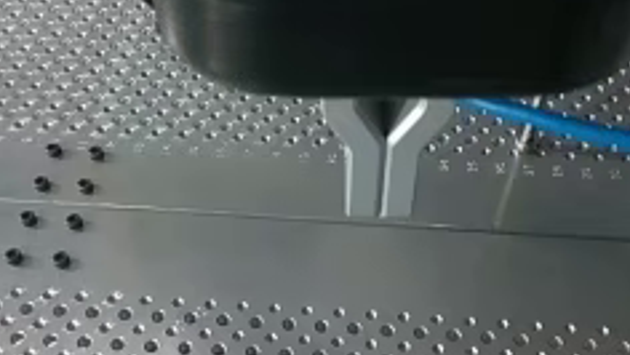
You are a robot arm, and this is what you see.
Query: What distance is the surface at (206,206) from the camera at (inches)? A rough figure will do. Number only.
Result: 22
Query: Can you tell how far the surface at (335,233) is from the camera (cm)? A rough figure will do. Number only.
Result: 54
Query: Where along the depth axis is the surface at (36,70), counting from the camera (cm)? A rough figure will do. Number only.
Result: 63
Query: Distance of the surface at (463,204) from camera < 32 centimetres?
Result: no
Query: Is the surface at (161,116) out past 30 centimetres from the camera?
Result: yes
